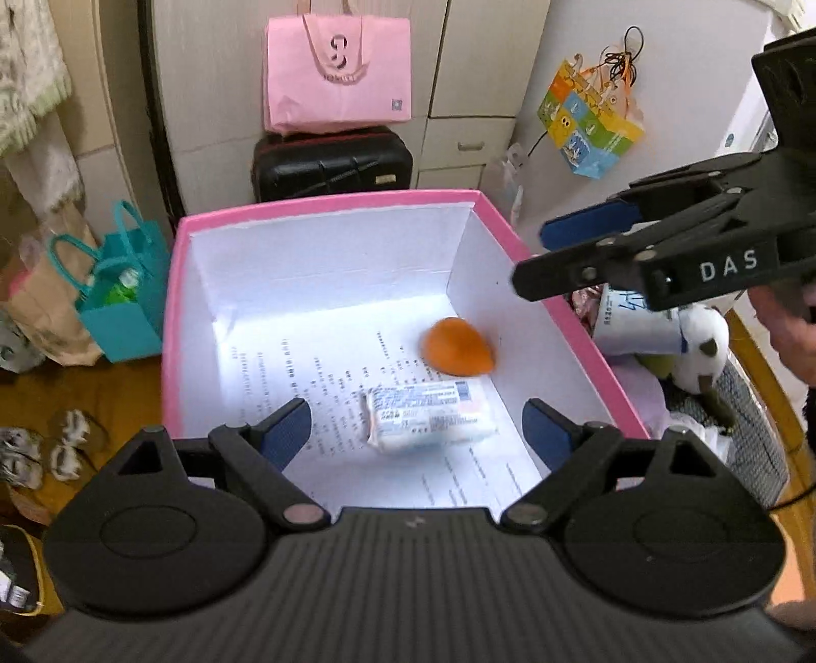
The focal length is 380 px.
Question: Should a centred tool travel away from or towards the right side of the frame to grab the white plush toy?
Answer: towards

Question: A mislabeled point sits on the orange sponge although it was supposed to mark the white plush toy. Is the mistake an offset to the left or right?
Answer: left

